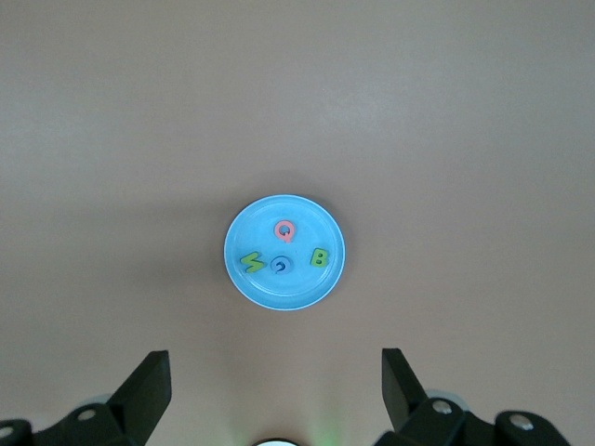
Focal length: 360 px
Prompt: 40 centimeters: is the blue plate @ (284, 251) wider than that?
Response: no

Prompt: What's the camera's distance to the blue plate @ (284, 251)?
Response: It's 609 millimeters away.

